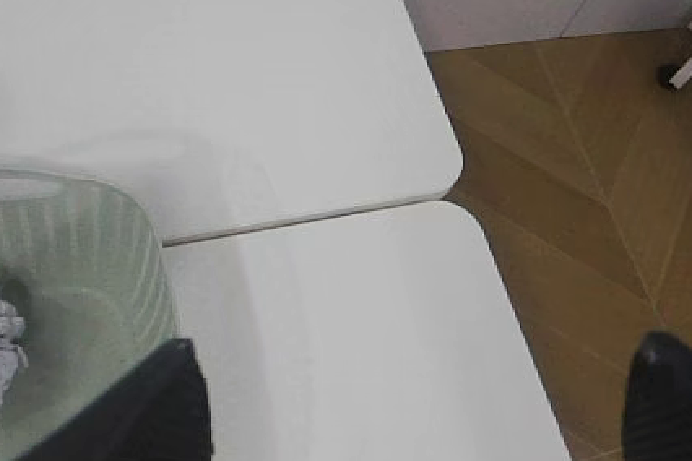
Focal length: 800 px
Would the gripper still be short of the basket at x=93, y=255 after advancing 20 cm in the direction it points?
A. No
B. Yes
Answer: B
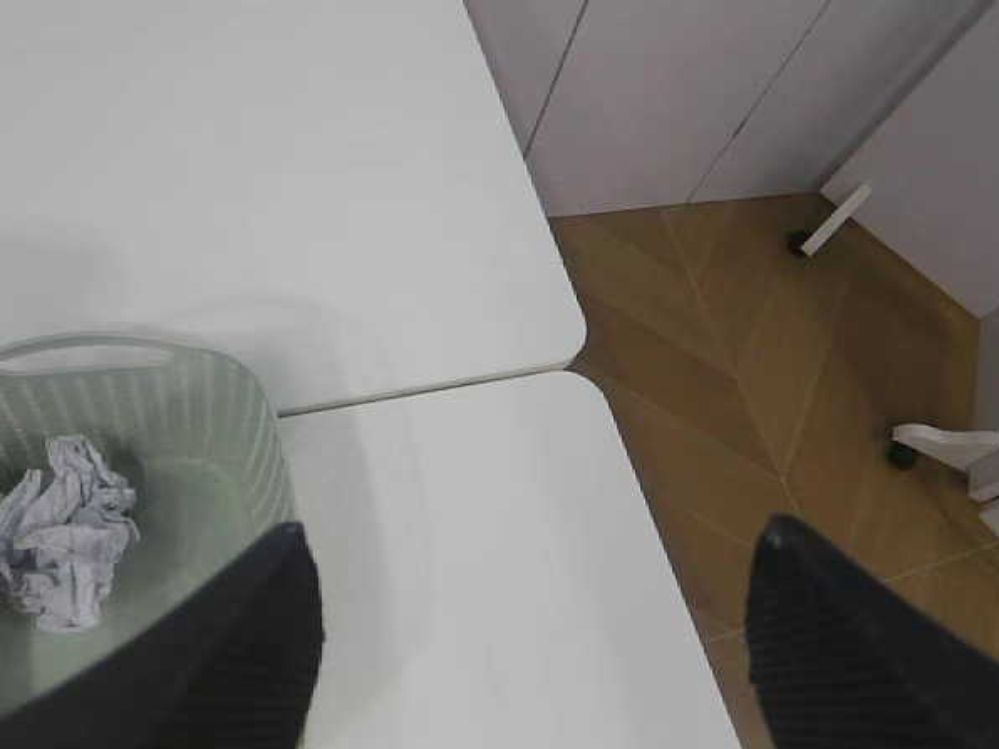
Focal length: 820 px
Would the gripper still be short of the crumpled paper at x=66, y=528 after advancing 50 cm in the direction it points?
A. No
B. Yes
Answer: A
